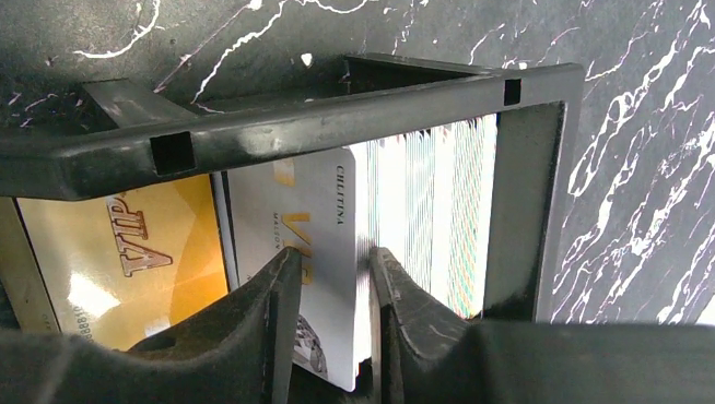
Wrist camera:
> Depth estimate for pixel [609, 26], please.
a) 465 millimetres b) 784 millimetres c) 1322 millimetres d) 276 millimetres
d
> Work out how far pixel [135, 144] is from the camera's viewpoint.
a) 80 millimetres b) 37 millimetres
a
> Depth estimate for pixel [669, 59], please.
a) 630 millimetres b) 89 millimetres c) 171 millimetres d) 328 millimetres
d
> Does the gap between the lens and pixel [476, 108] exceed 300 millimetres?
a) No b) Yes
a
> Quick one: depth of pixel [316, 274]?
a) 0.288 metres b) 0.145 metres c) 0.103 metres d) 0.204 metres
b
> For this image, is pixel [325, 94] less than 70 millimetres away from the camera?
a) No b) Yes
a
